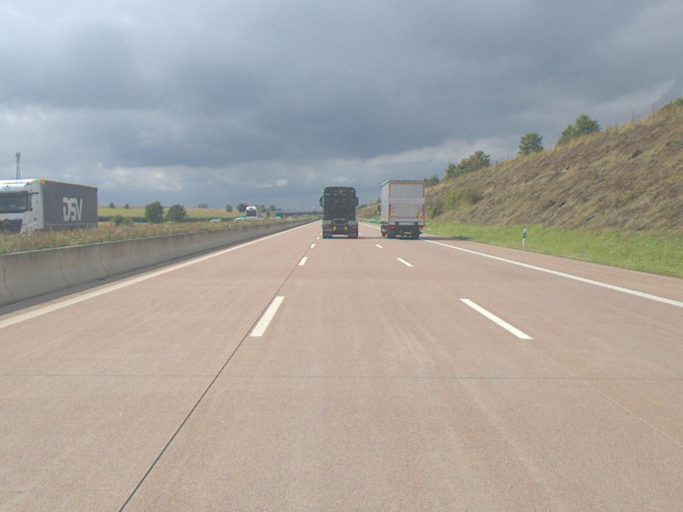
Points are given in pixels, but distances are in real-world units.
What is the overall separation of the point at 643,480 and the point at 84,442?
3.63 meters

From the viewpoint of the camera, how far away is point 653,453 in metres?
6.28

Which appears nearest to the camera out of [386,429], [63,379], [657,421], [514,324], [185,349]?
[386,429]

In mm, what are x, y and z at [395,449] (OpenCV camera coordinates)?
(359, 1218, 6412)

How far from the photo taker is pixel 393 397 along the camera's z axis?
8252mm

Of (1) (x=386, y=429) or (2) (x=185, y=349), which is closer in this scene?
(1) (x=386, y=429)

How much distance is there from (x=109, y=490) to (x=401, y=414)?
8.93 ft

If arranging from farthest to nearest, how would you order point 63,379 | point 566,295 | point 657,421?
1. point 566,295
2. point 63,379
3. point 657,421

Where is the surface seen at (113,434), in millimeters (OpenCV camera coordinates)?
(-1584, 1183, 6744)

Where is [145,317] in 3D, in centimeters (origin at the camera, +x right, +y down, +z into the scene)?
(-295, 87, 1450)

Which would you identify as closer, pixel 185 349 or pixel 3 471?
pixel 3 471

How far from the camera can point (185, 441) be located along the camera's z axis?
21.7 feet

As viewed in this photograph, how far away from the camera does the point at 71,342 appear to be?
37.9 ft

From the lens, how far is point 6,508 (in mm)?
5102

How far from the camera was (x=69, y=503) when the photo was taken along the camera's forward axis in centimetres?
529

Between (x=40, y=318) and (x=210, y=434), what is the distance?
833 centimetres

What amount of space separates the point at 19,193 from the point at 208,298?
41.9m

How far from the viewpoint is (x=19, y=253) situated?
1771cm

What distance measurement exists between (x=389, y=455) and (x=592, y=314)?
988 centimetres

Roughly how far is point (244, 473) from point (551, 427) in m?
2.45

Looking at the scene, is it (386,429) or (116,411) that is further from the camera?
(116,411)

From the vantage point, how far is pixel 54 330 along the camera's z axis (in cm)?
1286

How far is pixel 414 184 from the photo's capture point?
216ft
